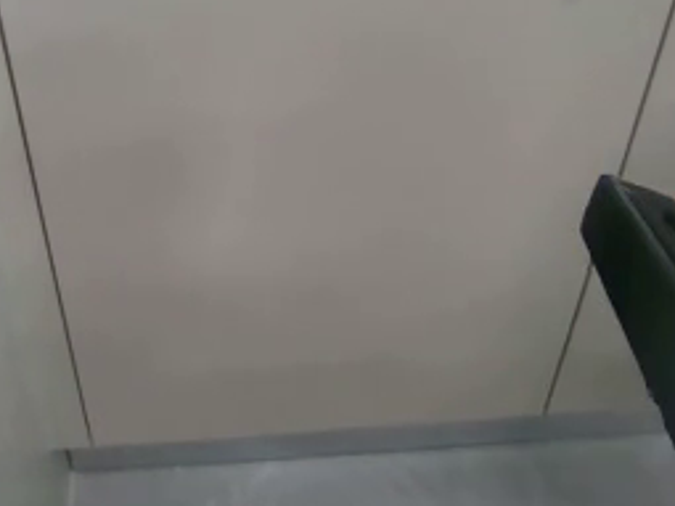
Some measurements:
Looking at pixel (186, 72) and pixel (189, 422), the one further back is pixel (189, 422).
By my estimate, pixel (9, 46) is 0.463 metres from the camera.
The distance from the camera to pixel (107, 438) is 0.700 metres.
The actual distance between pixel (252, 54) and pixel (472, 253) is close to 0.231 metres.
The depth of pixel (252, 54) is 0.500 metres.
The depth of pixel (326, 335) is 0.667 metres.
The distance from the camera to pixel (472, 253) is 0.638 metres.
A string stretched from pixel (107, 438) to pixel (186, 72) would measure 0.345 metres.
